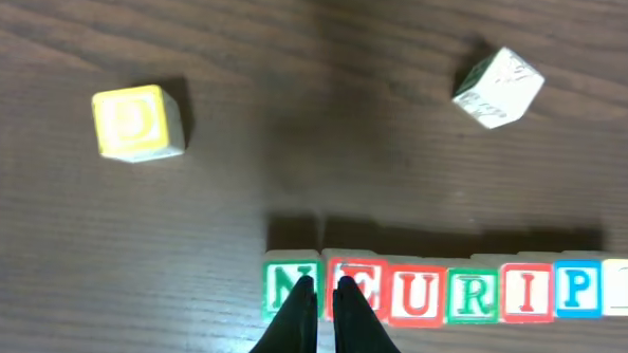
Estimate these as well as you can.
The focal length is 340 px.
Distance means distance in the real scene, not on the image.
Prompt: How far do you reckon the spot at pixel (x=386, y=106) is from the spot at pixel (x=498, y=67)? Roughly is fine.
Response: 6 centimeters

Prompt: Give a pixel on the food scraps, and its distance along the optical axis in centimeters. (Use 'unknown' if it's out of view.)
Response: unknown

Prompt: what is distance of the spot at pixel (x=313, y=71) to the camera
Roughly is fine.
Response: 20 centimeters

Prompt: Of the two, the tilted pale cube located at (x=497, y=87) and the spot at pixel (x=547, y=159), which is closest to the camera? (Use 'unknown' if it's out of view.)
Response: the tilted pale cube located at (x=497, y=87)

